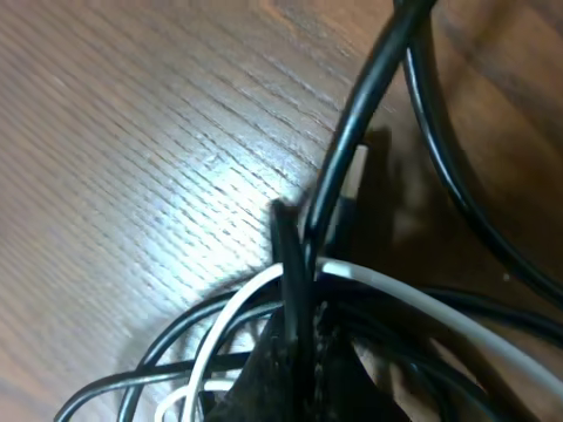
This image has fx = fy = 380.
shallower of the spot at (429, 43) and the spot at (51, 244): the spot at (429, 43)
the spot at (458, 116) depth value: 3.4 in
the spot at (244, 293)-the spot at (11, 196) closer to camera: the spot at (244, 293)
